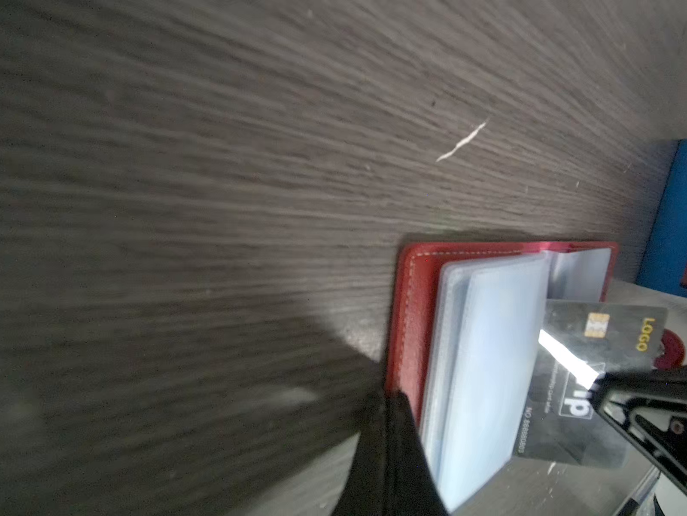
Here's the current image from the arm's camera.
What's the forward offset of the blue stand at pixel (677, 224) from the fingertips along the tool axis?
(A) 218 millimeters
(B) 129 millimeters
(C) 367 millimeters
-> (B) 129 millimeters
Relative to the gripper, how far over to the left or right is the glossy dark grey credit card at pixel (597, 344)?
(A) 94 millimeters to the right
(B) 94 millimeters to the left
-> (A) 94 millimeters to the right
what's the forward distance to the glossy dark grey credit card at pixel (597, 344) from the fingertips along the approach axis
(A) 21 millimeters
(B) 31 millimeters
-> (B) 31 millimeters
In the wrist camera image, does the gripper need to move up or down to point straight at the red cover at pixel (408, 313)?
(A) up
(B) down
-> (A) up
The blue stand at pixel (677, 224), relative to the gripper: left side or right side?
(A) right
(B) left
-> (A) right
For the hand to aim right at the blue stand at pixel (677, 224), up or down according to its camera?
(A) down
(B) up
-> (B) up
